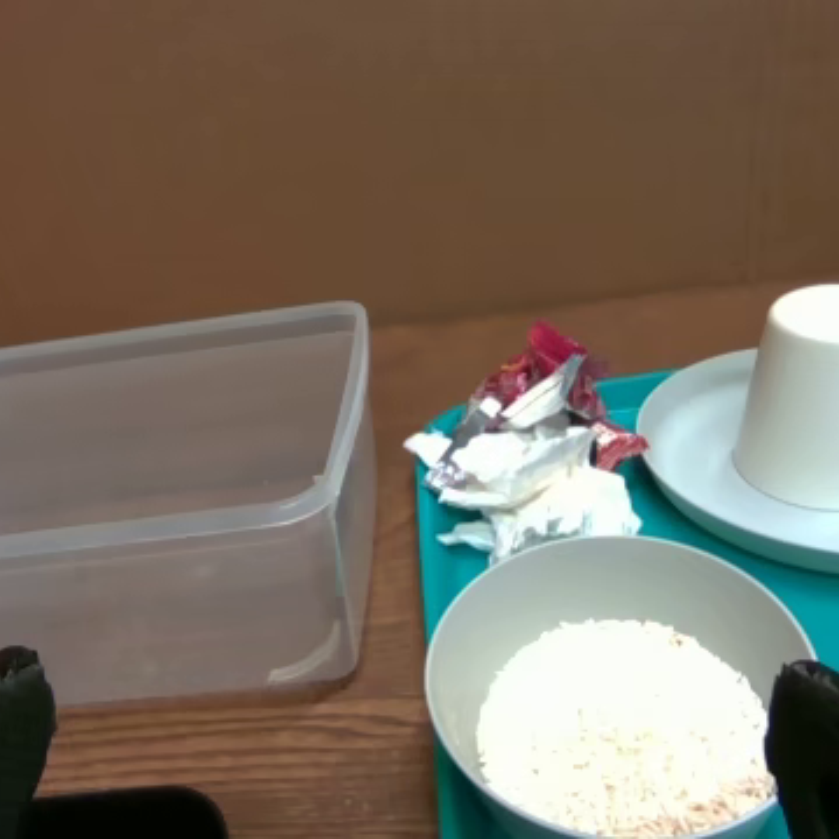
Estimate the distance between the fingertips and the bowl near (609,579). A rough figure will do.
0.21 m
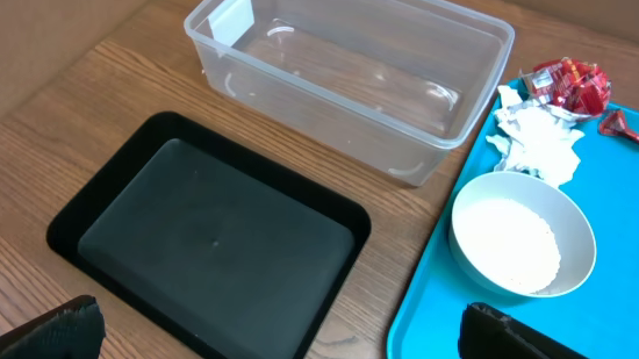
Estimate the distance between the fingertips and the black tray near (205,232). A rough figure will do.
0.31 m
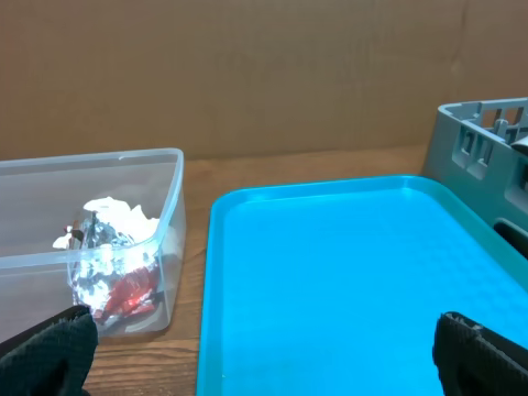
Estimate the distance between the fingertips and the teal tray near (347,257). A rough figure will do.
0.29 m
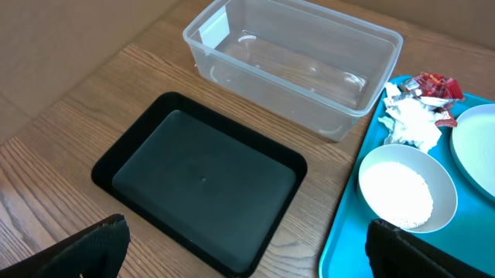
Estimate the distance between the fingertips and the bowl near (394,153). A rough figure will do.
0.34 m
